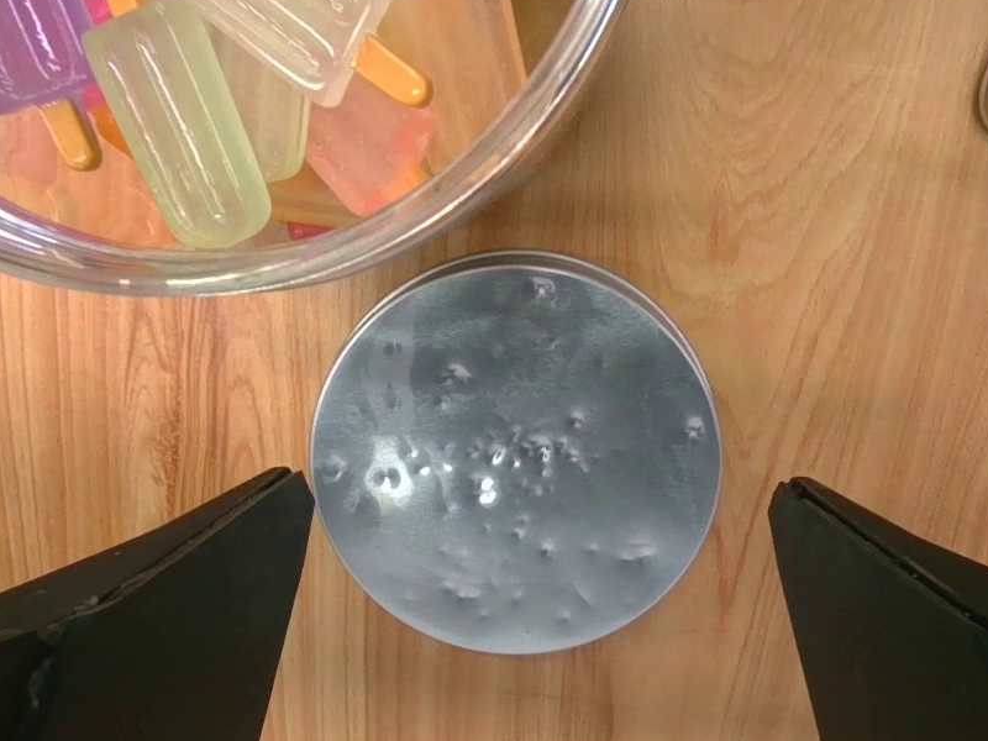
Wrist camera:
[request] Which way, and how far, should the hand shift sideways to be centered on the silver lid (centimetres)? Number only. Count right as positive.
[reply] -0.4
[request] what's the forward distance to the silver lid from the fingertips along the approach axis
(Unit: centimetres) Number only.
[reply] 0.7
